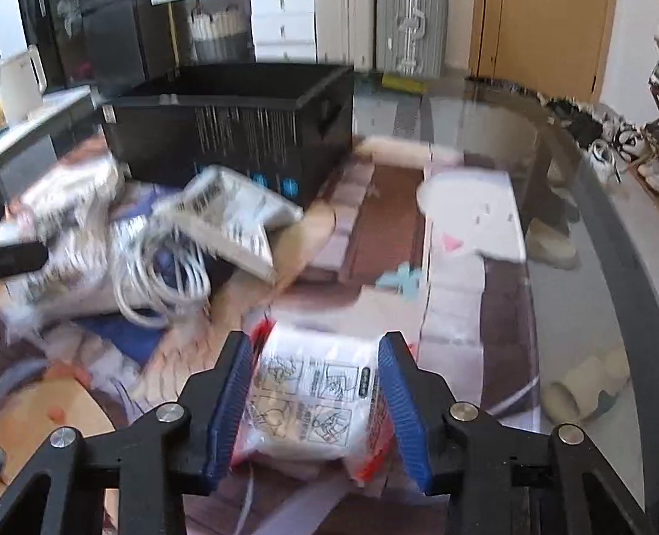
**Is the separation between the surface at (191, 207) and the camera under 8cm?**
nope

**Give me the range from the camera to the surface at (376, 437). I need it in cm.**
12.1cm

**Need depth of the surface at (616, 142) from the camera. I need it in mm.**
1338mm

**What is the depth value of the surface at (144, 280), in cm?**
14.6cm

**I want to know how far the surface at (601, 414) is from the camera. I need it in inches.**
5.3in

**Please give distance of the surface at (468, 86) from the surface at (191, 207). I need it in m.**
0.521m

